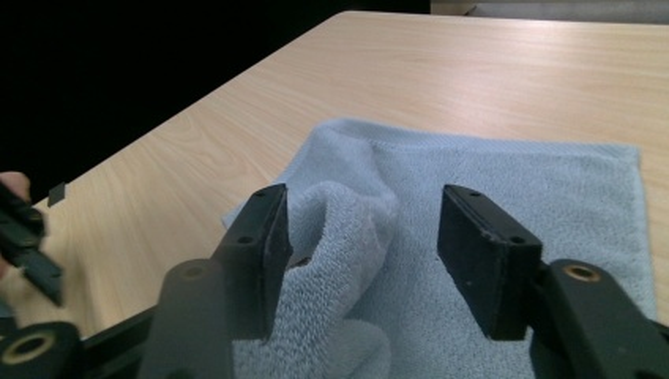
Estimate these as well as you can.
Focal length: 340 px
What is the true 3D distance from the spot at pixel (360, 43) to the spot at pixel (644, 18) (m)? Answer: 1.231 meters or so.
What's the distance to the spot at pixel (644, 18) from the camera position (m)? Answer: Close to 1.122 meters.
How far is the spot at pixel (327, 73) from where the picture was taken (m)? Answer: I'd say 0.443 meters.
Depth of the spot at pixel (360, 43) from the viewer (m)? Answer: It's roughly 0.477 meters from the lens.
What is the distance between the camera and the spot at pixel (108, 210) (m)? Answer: 0.379 meters or so.
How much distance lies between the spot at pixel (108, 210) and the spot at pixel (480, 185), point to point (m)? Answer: Roughly 0.381 meters in a straight line.
